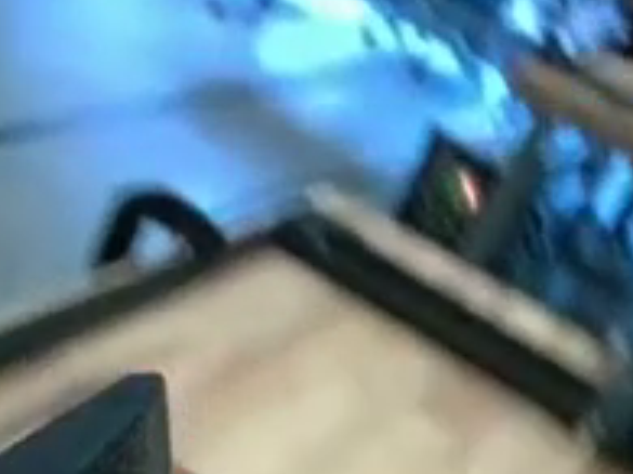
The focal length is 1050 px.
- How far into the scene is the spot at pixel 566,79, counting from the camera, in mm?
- Looks like 2199 mm.
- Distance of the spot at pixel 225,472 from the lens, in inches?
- Close to 25.0 in.
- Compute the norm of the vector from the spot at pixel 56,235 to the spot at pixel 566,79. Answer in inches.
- Approximately 52.2 in.
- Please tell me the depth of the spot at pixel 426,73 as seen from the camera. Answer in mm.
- Approximately 4796 mm.
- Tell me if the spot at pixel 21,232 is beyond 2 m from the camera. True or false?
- true
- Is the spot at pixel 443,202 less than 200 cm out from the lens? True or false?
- false
